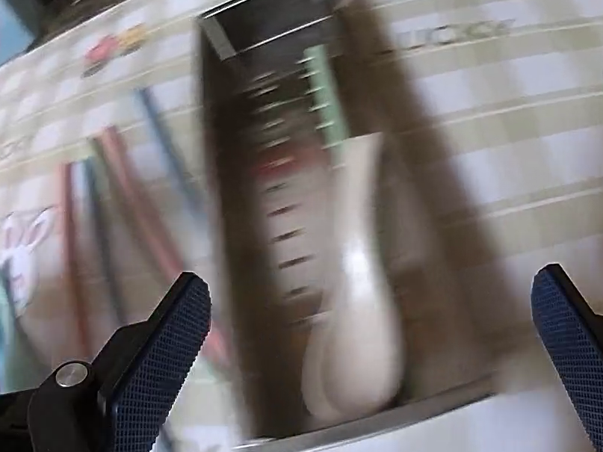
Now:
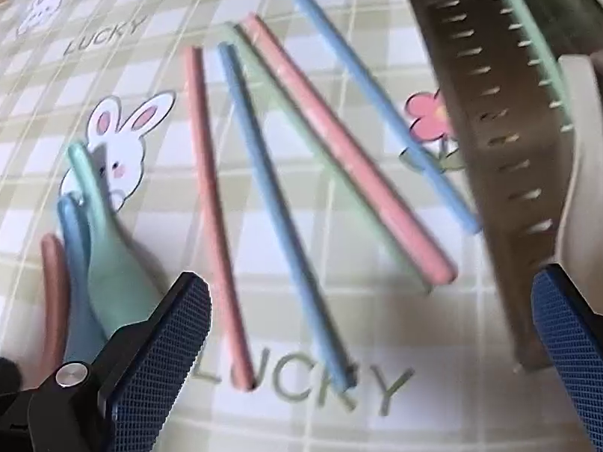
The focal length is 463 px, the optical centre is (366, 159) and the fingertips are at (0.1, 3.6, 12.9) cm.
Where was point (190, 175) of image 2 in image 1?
[63, 285]
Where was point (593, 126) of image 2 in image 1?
[360, 215]
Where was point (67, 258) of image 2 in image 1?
out of view
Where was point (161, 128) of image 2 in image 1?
[46, 242]
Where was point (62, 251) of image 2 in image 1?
out of view
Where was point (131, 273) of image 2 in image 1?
[30, 370]
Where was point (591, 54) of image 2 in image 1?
[372, 134]
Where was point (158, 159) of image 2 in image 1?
[44, 271]
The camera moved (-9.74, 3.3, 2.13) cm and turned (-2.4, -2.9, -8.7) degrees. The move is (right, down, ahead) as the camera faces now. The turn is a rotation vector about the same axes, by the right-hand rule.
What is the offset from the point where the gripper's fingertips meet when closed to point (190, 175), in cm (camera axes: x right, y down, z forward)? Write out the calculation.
In image 1: (63, 285)
Lens distortion: too large to triangulate
Estimated depth ~ 23.7 cm
Right of the camera ~ -9.5 cm
Down from the camera ~ 0.9 cm
From the fingertips = (right, down, depth) - fingertips = (-9.5, 0.9, 23.7) - (0.1, 3.6, 12.9) = (-9.6, -2.7, 10.8) cm
Between the fingers? no
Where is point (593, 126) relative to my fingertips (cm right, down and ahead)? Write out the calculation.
In image 1: (360, 215)
Lens distortion: too large to triangulate
Estimated depth ~ 18.1 cm
Right of the camera ~ 9.7 cm
Down from the camera ~ -1.4 cm
From the fingertips = (right, down, depth) - fingertips = (9.7, -1.4, 18.1) - (0.1, 3.6, 12.9) = (9.6, -5.0, 5.2) cm
Between the fingers? no
